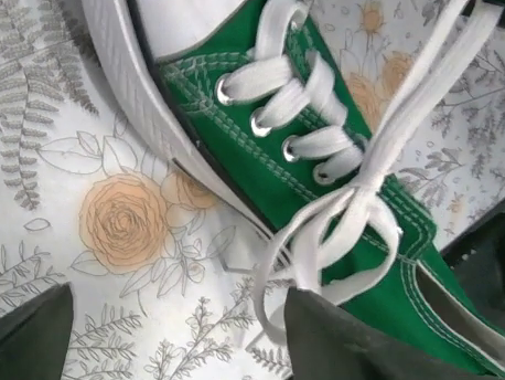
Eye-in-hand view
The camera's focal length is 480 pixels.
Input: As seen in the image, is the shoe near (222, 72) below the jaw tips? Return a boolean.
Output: false
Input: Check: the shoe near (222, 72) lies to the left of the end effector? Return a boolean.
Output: false
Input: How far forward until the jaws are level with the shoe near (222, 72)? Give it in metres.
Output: 0.067 metres
